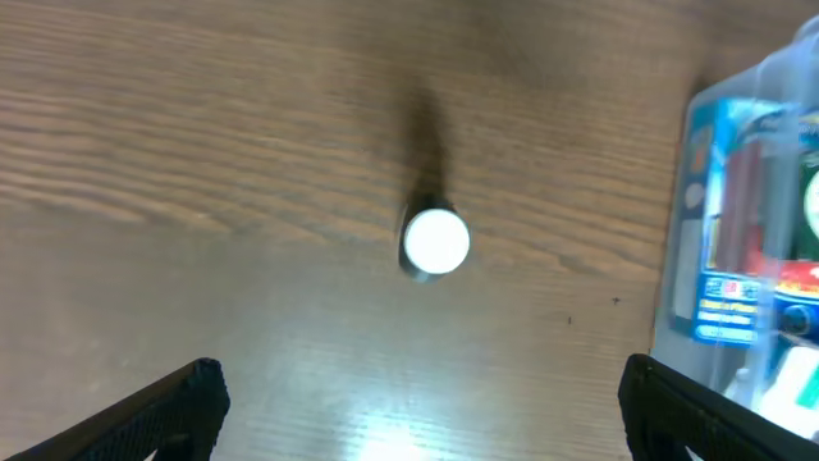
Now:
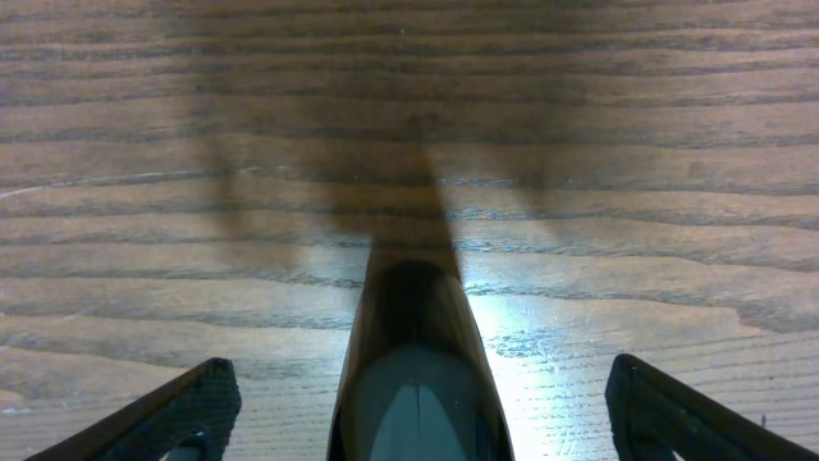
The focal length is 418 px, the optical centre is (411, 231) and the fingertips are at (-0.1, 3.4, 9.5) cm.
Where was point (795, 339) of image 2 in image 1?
[584, 277]
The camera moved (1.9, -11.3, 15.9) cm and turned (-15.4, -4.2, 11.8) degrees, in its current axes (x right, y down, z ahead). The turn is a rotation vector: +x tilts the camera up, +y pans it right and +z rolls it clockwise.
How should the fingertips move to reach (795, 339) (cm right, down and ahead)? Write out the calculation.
Same point in image 1: (584, 277)
Lens distortion: small
Corrected for the turn = (584, 277) rotated by (15.4, 4.2, -11.8) degrees = (619, 122)
Parallax in y = 122 - 339 = -217 px
Pixels from centre = 122 - 231 = -109 px
Depth = (focal length · move down - pixels from centre · move ahead) / parallax = (418 · (-11.3) - (-109) · 15.9) / (-217) = (-4723.4 - (-1733.1)) / (-217) = -2990.3 / (-217) = 13.8 cm
Right of the camera ≈ 12.9 cm
Down from the camera ≈ 3.6 cm
Offset = (right, down, depth) - fingertips = (12.9, 3.6, 13.8) - (-0.1, 3.4, 9.5) = (13.0, 0.2, 4.3) cm
If I closed now, would that point be between the fingertips? no
